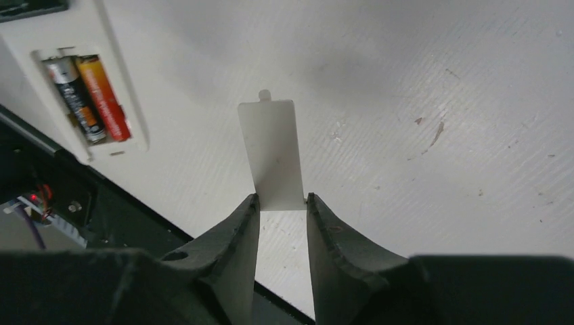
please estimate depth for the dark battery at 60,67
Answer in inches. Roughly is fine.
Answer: I'd say 5 in.
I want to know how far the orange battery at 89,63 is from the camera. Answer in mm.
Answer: It's roughly 126 mm from the lens.
